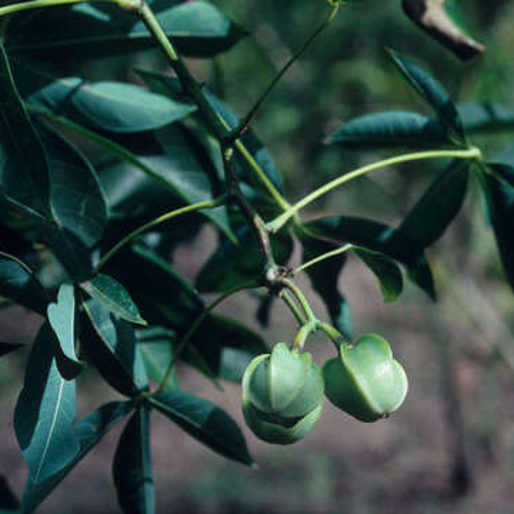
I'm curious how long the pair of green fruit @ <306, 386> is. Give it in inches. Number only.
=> 1.9
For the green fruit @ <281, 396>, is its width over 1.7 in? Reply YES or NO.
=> NO.
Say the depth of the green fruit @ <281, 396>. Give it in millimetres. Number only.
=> 264
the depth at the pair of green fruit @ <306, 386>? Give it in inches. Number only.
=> 10.6
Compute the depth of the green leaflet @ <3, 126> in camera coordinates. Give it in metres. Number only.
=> 0.287
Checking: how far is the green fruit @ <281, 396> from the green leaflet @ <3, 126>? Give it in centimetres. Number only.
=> 11.8
